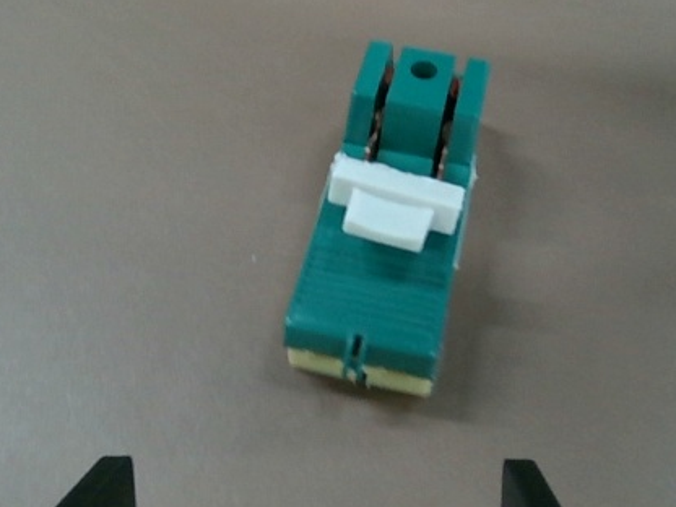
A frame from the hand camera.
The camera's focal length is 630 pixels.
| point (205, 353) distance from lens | 19.9 centimeters |
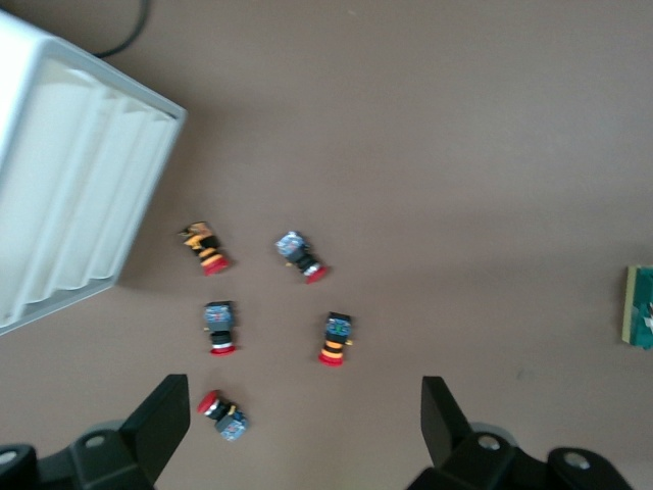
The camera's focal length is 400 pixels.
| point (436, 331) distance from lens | 61.6 centimeters |
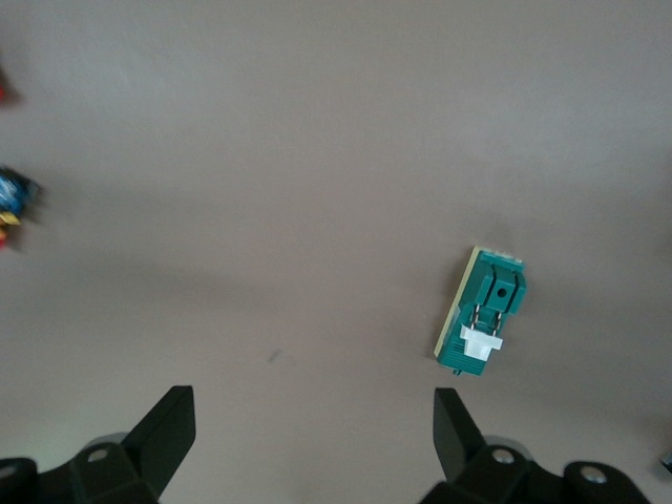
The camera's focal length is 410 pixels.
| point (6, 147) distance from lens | 38.6 centimeters |
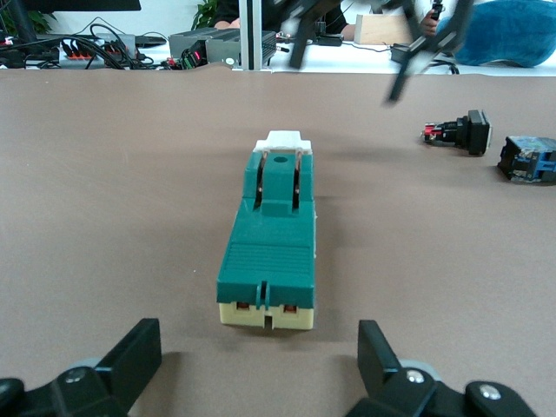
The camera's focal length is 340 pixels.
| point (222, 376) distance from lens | 13.9 centimeters |
